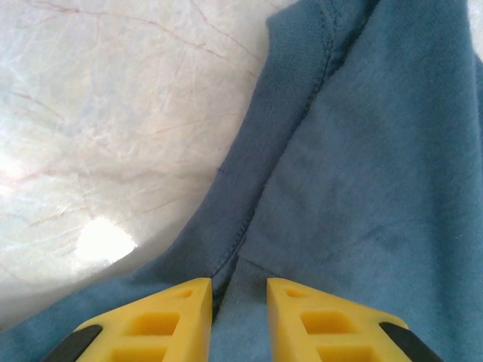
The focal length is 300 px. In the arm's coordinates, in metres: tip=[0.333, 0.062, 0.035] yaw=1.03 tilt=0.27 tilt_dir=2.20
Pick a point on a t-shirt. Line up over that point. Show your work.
T-shirt: pixel (376, 174)
Where the gripper would land: (238, 286)
Gap right in the picture ≈ 0.045 m
Gap up in the picture ≈ 0.036 m
Picture right, in the arm's axes = (cos(yaw), sin(yaw)) = (cos(1.03), sin(1.03)) = (0.515, 0.857)
Picture up, in the arm's axes = (-sin(yaw), cos(yaw)) = (-0.857, 0.515)
Move = gap right × picture right + gap up × picture up = 0.045 × (0.515, 0.857) + 0.036 × (-0.857, 0.515) = (-0.008, 0.057) m
Goal = tip + move = (0.333, 0.062) + (-0.008, 0.057) = (0.325, 0.119) m
Distance to move = √((-0.008)² + 0.057²) = 0.058 m
Lined up before moving (within 0.02 m)? 0.058 ≥ 0.02, so no
